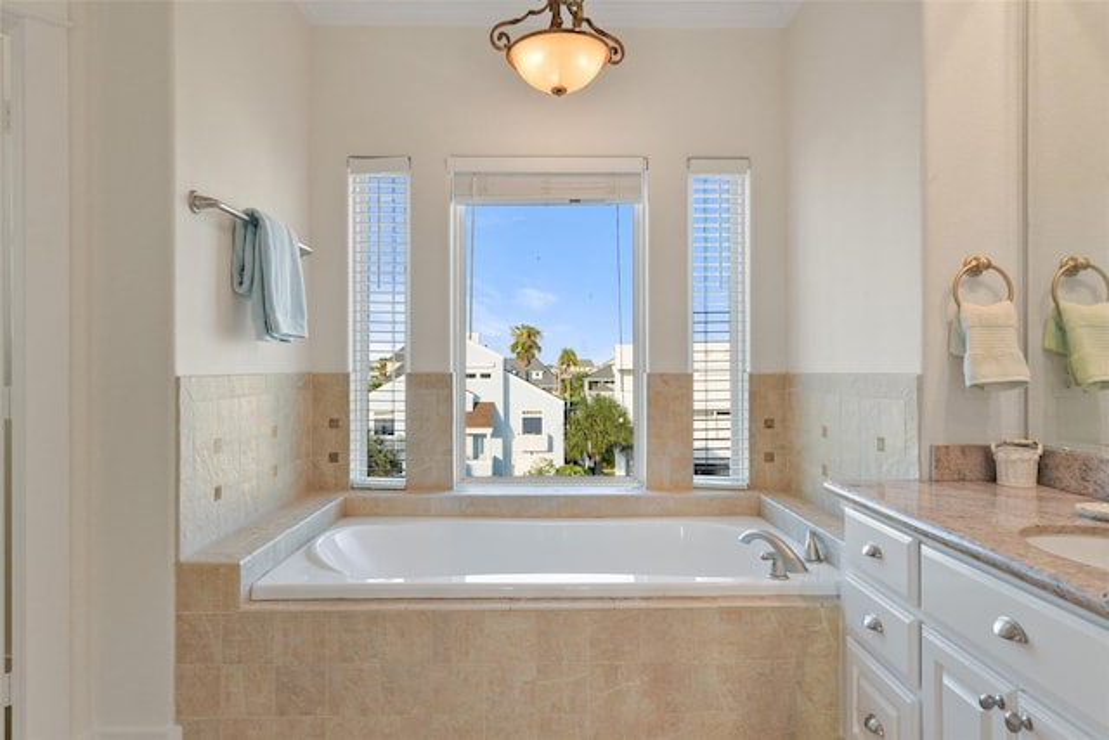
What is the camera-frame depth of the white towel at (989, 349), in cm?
173.6
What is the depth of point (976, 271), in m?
1.828
